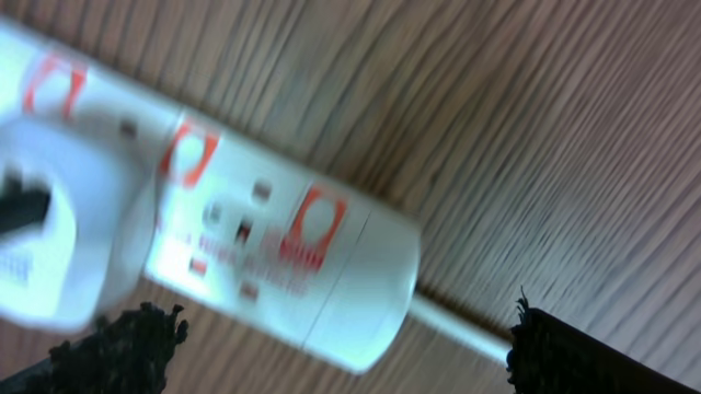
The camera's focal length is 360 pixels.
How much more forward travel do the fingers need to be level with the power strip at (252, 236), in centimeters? 4.4cm.
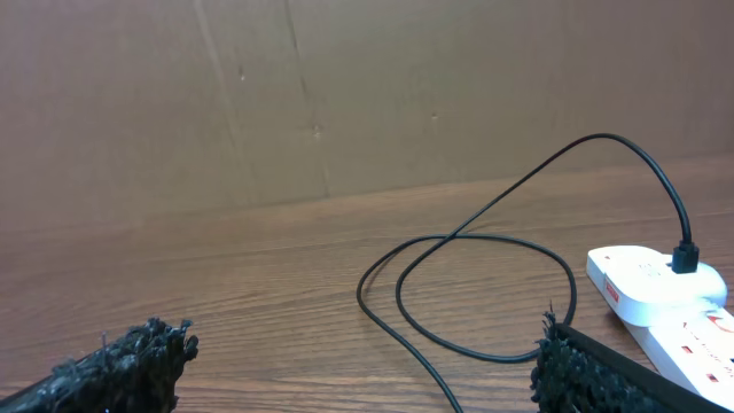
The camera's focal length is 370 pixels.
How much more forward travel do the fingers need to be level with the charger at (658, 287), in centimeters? 14.5cm.
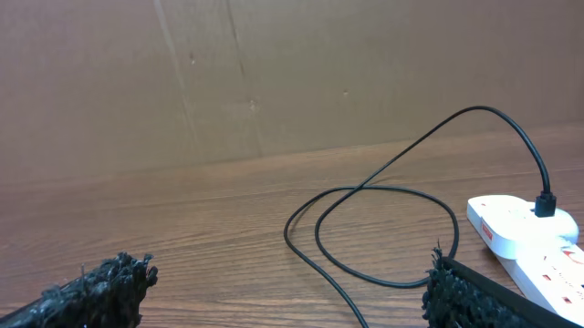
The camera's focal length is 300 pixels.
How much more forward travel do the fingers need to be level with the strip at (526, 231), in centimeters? 14.1cm.
